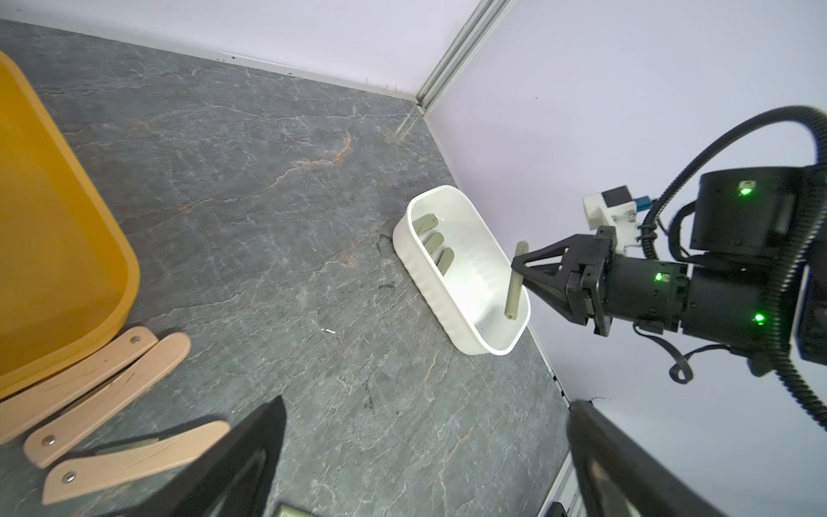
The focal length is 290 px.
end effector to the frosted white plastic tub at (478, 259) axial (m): 0.390
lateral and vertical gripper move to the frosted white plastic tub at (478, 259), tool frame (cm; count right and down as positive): 10.8, 15.0
